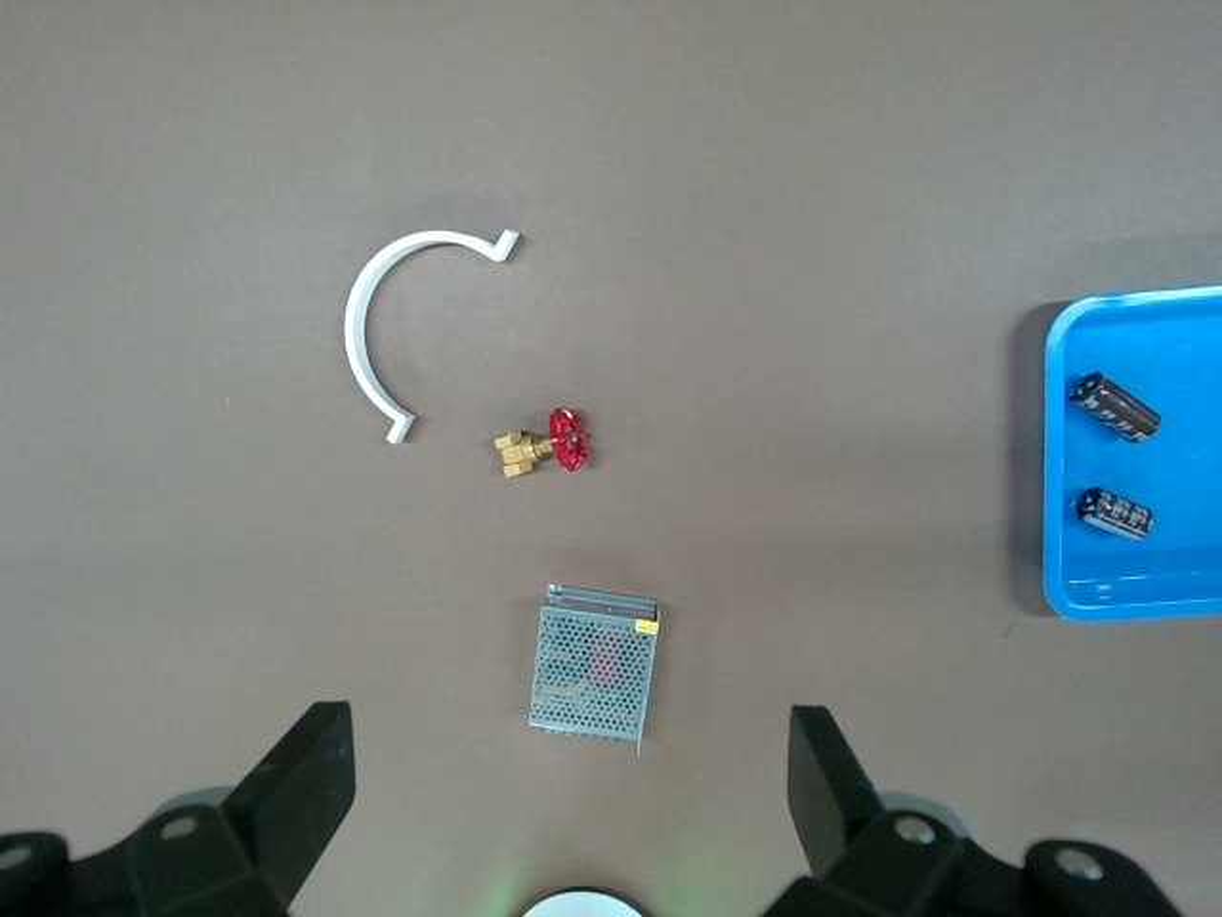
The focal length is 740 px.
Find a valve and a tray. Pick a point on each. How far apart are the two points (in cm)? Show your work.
Valve: pixel (524, 449), depth ≈ 60.8 cm
Tray: pixel (1156, 342), depth ≈ 59.4 cm
Offset across the image ≈ 52.0 cm
Depth offset = 60.8 − 59.4 = 1.4 cm
Distance = √(offset across the image² + depth offset²) = √(52.0² + 1.4²) = 52.0 cm
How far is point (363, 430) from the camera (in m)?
0.638
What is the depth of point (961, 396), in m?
0.611
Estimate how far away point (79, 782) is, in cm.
70.6
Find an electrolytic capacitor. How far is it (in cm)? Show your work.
Location: (1131, 419)
Edge pixels: (1079, 382), (1152, 434)
Span in pixels = √((1152 − 1079)² + (434 − 382)²) = 90 px
True span ≈ 7.1 cm
Distance from the camera = focal length × true span / span in pixels = 740 × 7.1 / 90 = 58.4 cm
